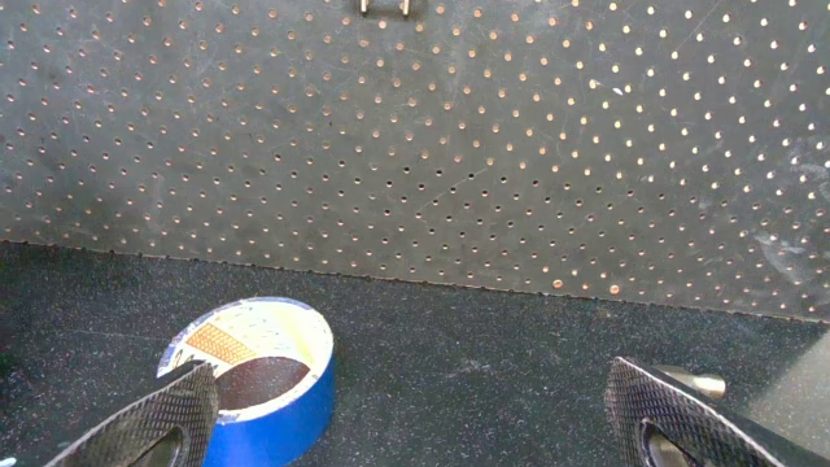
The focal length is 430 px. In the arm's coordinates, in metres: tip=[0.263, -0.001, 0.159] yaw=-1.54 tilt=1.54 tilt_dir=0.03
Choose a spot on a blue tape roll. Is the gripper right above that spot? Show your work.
Blue tape roll: at (253, 376)
Spot straight below the gripper: below the image
Gap right in the image ≈ -0.092 m
Gap up in the image ≈ 0.121 m
Image right, in the arm's axes = (cos(yaw), sin(yaw)) = (cos(-1.54), sin(-1.54)) = (0.031, -1.000)
Image up, in the arm's axes = (-sin(yaw), cos(yaw)) = (1.000, 0.031)
Move = gap right * image right + gap up * image up = -0.092 * (0.031, -1.000) + 0.121 * (1.000, 0.031) = (0.118, 0.096) m
Goal = tip + move = (0.263, -0.001) + (0.118, 0.096) = (0.381, 0.095) m
Length of the move = sqrt(0.118^2 + 0.096^2) = 0.152 m
Lined up (within 0.02 m)? 0.152 >= 0.02, so no
